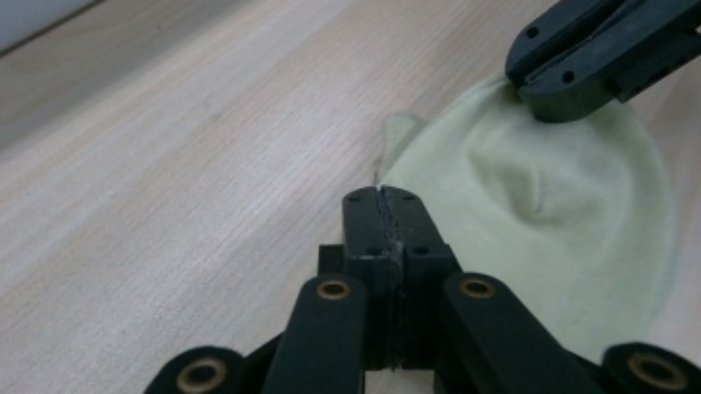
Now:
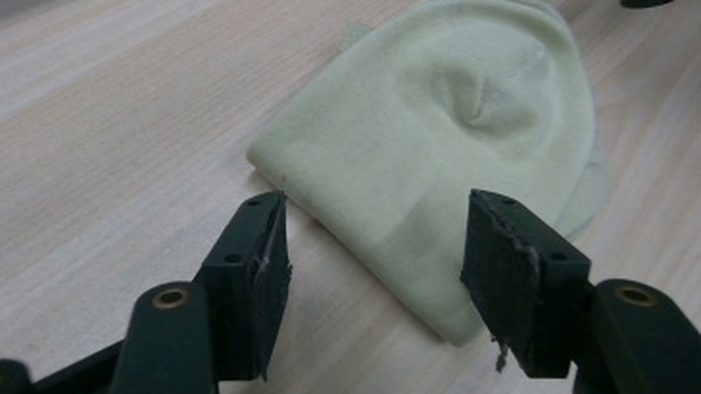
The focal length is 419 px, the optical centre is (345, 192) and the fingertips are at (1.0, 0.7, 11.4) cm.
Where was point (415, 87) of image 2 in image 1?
[468, 188]
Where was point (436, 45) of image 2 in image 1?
[482, 141]
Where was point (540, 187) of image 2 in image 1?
[621, 283]
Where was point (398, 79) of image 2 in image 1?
[453, 182]
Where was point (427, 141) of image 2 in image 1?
[489, 245]
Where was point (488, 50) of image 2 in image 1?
[536, 142]
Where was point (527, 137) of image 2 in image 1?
[597, 223]
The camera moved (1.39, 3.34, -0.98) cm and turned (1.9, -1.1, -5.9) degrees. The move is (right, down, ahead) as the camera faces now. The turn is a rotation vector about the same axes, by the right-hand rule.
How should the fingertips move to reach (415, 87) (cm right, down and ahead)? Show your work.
In image 1: (468, 188)
Lens distortion: small
Corrected for the turn = (468, 188) rotated by (-1.9, 1.1, 5.9) degrees = (476, 215)
Shift in y = 215 - 87 = 128 px
Pixels from centre = 215 - 192 = 23 px
Depth = (focal length * move down - pixels from centre * move ahead) / shift = (419 * 3.34 - 23 * (-0.98)) / 128 = (1399.46 - (-22.54)) / 128 = 1422 / 128 = 11.1 cm
Right of the camera = (x - centre x) * depth / focal length = (415 - 345) * 11.1 / 419 = 1.9 cm
Down from the camera = (y - centre y) * depth / focal length = (87 - 192) * 11.1 / 419 = -2.8 cm
From the fingertips = (right, down, depth) - fingertips = (1.9, -2.8, 11.1) - (1.0, 0.7, 11.4) = (0.9, -3.5, -0.3) cm
Between the fingers? no
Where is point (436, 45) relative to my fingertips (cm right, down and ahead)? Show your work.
In image 1: (482, 141)
Lens distortion: small
Corrected for the turn = (482, 141) rotated by (-1.9, 1.1, 5.9) degrees = (494, 170)
Shift in y = 170 - 45 = 125 px
Pixels from centre = 170 - 192 = -22 px
Depth = (focal length * move down - pixels from centre * move ahead) / shift = (419 * 3.34 - (-22) * (-0.98)) / 125 = (1399.46 - 21.56) / 125 = 1377.9 / 125 = 11.0 cm
Right of the camera = (x - centre x) * depth / focal length = (436 - 345) * 11.0 / 419 = 2.4 cm
Down from the camera = (y - centre y) * depth / focal length = (45 - 192) * 11.0 / 419 = -3.9 cm
From the fingertips = (right, down, depth) - fingertips = (2.4, -3.9, 11.0) - (1.0, 0.7, 11.4) = (1.4, -4.6, -0.4) cm
Between the fingers? no
